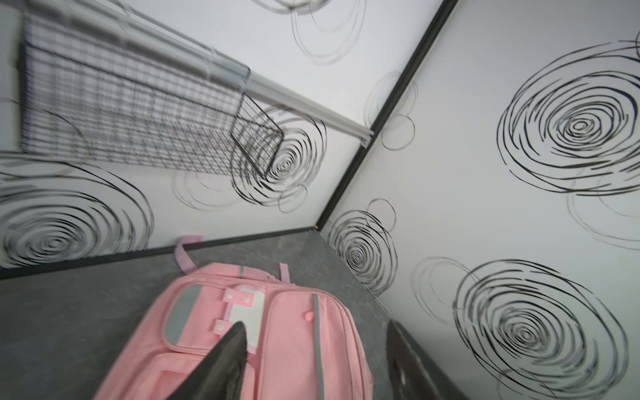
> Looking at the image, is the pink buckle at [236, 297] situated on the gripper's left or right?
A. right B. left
B. left
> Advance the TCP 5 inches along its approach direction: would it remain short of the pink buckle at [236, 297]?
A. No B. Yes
B. Yes
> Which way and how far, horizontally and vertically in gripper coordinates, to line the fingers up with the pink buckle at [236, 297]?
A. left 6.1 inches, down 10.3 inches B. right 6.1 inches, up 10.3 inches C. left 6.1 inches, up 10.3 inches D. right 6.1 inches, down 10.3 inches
A. left 6.1 inches, down 10.3 inches
